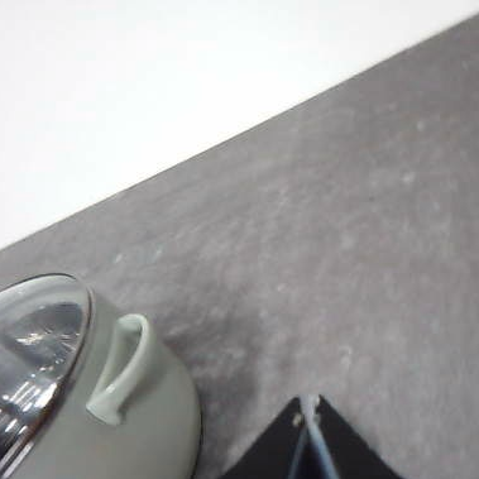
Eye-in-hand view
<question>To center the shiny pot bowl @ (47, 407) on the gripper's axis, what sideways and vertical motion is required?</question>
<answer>Left by 14.8 centimeters; down by 10.2 centimeters.</answer>
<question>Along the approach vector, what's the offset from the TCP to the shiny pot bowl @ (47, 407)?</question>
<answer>16.7 centimeters.</answer>
